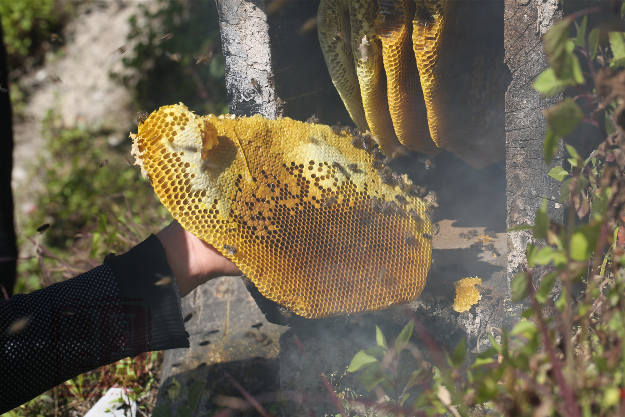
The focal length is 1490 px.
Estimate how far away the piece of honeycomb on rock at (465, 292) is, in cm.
116.4
